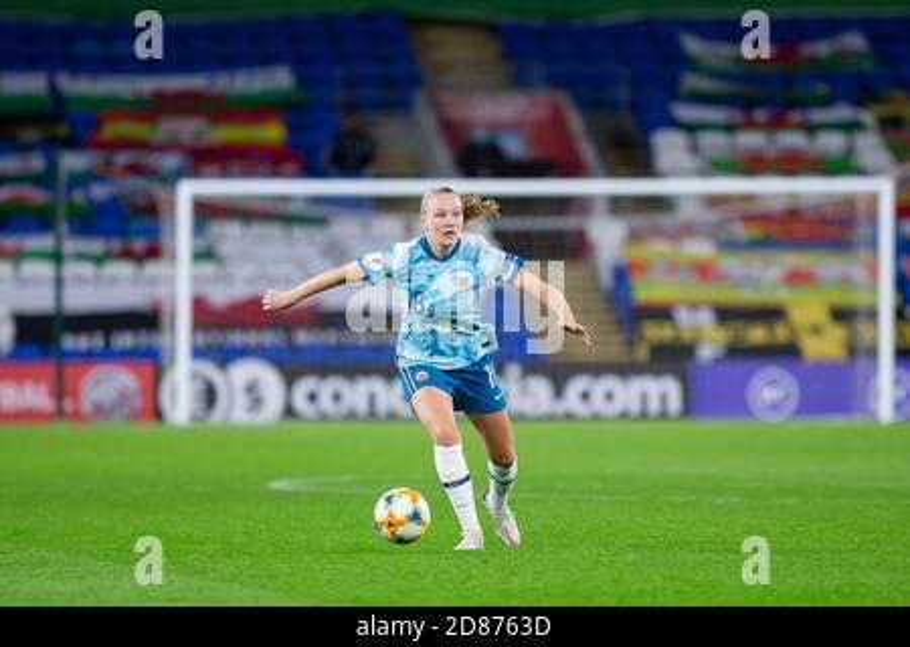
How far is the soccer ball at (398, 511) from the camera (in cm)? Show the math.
Endpoints: (373, 515), (431, 515)
Actual size ≈ 30.7 cm
Apparent size = 431 − 373 = 58 px
Focal length ≈ 2070 px
Distance = focal length × actual size ÷ apparent size = 2070 × 30.7 ÷ 58 = 1095.7 cm
